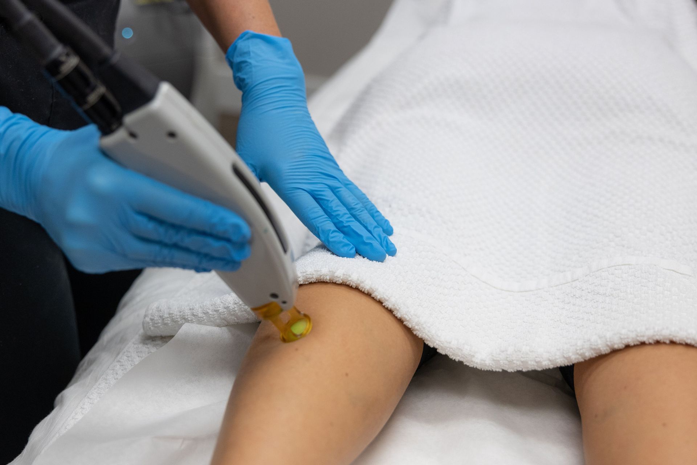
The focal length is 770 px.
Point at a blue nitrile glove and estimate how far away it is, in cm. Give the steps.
Pixel: (299, 150)
Edges: (236, 41), (370, 258)
Size in pixels = √((370 − 236)² + (258 − 41)²) = 255 px
Physical size ≈ 24.6 cm
Depth = focal length × physical size ÷ size in pixels = 770 × 24.6 ÷ 255 = 74.3 cm
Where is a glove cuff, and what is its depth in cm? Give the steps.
Pixel: (263, 62)
Edges: (226, 52), (304, 75)
Size in pixels = √((304 − 226)² + (75 − 52)²) = 81 px
Physical size ≈ 8.3 cm
Depth = focal length × physical size ÷ size in pixels = 770 × 8.3 ÷ 81 = 78.9 cm
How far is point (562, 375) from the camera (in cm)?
69.1
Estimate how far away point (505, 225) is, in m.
0.73
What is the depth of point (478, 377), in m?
0.67
